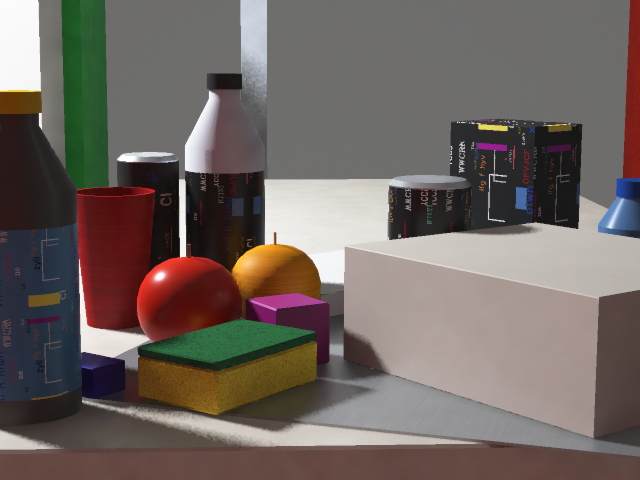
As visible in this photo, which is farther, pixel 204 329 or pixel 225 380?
pixel 204 329

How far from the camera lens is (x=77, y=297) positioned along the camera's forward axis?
0.795 meters

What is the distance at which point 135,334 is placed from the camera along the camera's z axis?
1.022 metres

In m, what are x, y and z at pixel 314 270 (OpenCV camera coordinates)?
(-0.004, 0.024, 1.022)

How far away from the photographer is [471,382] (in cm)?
83.1

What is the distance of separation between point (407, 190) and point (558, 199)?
175 millimetres

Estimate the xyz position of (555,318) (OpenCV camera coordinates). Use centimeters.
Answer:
(14.1, 4.7, 76.8)

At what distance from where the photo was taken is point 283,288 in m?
0.999

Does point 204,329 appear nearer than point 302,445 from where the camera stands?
No

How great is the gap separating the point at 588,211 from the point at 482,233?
2.713ft

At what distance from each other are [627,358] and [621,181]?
29.0 centimetres

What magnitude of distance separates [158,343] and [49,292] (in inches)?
3.74

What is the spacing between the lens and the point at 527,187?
108.2cm

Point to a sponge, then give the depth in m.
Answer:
(226,365), 0.797 m

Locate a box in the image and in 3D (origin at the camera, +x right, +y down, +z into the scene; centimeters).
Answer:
(505, 320), at (11.6, 5.0, 80.1)

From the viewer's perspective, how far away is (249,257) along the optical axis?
1.015 meters

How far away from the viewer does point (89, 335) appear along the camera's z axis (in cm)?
101.7

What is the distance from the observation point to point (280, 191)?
6.514ft

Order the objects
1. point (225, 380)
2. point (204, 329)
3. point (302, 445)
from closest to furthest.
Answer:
point (302, 445) → point (225, 380) → point (204, 329)
